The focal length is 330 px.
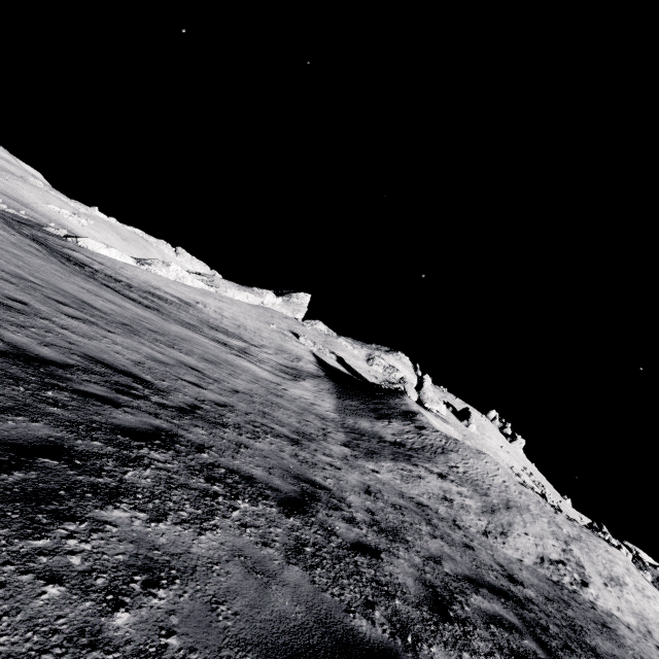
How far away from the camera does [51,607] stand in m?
1.50

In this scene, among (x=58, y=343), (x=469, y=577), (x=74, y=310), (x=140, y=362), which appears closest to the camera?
(x=58, y=343)

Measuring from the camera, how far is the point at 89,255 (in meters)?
23.3

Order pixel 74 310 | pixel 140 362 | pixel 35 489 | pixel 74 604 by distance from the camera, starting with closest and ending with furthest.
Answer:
pixel 74 604, pixel 35 489, pixel 140 362, pixel 74 310

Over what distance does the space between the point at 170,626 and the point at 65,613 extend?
1.68 feet

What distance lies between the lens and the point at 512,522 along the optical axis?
13273 millimetres

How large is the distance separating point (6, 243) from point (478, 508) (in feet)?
64.6

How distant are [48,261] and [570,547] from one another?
2443 centimetres

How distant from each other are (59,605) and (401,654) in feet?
8.24

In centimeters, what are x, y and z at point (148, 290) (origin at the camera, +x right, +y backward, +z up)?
(-1251, -2281, 267)

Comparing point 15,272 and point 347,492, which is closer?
point 347,492

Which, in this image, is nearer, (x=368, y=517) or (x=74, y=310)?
(x=368, y=517)

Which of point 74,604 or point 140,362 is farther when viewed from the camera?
point 140,362

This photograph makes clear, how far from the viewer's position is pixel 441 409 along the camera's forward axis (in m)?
32.8

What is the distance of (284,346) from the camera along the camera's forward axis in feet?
108

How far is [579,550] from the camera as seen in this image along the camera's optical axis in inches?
565

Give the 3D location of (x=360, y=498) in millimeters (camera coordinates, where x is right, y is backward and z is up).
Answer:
(684, -7180, -3691)

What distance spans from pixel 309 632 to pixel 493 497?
51.8 feet

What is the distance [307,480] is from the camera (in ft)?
20.5

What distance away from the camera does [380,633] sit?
275 cm

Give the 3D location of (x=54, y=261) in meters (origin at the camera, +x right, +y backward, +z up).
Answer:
(-11.32, -13.54, 2.81)

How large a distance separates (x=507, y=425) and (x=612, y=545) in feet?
194

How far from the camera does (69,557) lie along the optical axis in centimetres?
179
